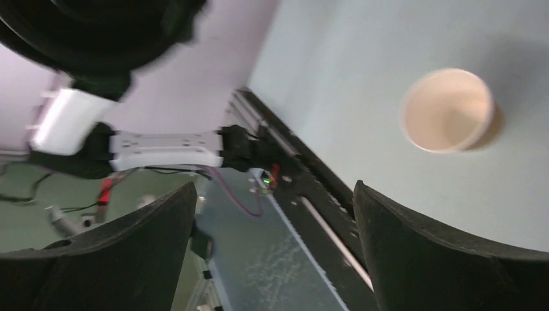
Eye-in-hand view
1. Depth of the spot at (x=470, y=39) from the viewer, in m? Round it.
It's about 0.36 m away.
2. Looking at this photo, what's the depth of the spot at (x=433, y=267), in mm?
Looks like 73 mm.
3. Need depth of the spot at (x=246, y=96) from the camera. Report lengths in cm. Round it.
Roughly 82 cm.
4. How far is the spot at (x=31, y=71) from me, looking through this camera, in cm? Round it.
Looks like 62 cm.
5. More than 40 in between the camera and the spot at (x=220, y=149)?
No.
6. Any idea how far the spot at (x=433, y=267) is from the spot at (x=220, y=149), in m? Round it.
Roughly 0.51 m.
